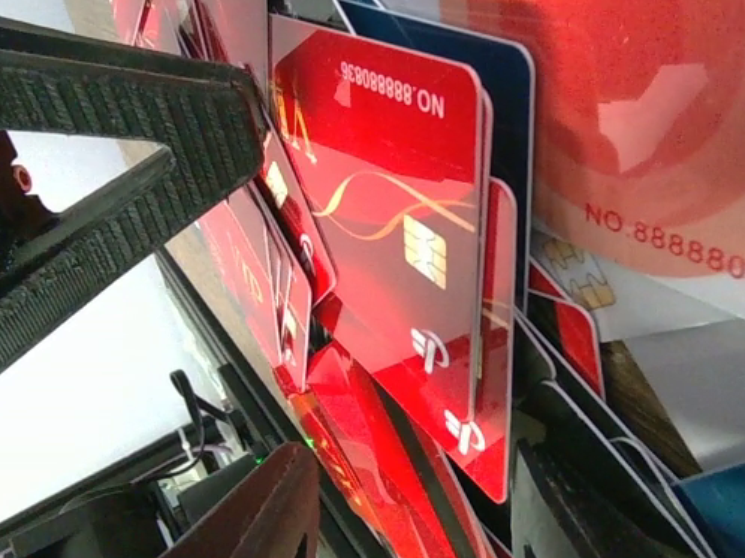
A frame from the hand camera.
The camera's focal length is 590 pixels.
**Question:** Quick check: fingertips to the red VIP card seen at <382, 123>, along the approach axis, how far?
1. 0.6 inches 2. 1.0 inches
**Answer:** 1

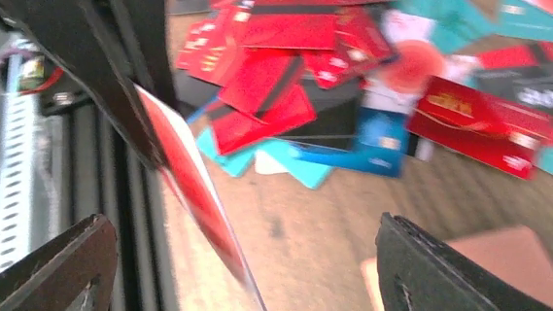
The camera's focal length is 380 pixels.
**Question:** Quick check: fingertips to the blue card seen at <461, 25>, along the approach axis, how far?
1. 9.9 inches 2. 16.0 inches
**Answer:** 1

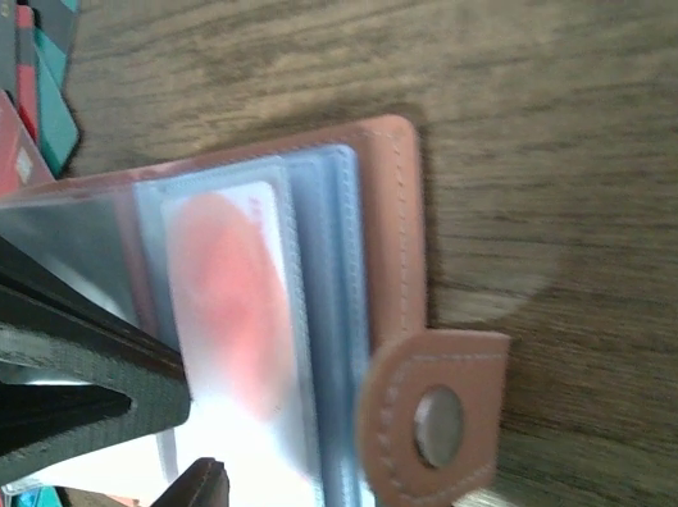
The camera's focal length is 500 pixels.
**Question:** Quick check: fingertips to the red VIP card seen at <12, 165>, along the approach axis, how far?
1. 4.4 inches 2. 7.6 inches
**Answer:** 1

